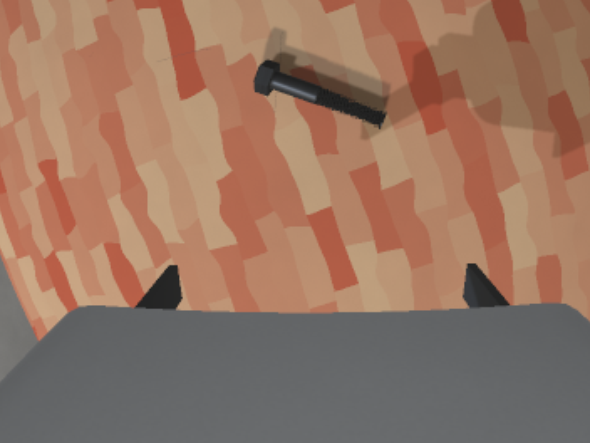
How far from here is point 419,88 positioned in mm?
202

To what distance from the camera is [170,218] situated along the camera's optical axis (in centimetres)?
24.0

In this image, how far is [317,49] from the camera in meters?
0.206

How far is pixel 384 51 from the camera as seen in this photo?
20.1 centimetres

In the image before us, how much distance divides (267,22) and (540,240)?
0.628ft

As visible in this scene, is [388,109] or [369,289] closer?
[388,109]

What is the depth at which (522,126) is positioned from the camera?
0.647 feet

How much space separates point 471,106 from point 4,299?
0.608 m

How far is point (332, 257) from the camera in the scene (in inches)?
9.06

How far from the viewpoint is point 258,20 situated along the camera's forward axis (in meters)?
0.207

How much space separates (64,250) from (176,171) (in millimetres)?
105

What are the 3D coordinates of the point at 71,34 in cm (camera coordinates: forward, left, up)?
(22.5, 14.3, 11.7)

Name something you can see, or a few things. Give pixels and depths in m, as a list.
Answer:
- bolt (312,93): 0.200 m

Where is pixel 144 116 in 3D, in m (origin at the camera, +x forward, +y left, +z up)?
(0.229, 0.087, 0.060)

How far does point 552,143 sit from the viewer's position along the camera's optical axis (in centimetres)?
19.6

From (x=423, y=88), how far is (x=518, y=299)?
0.132 meters
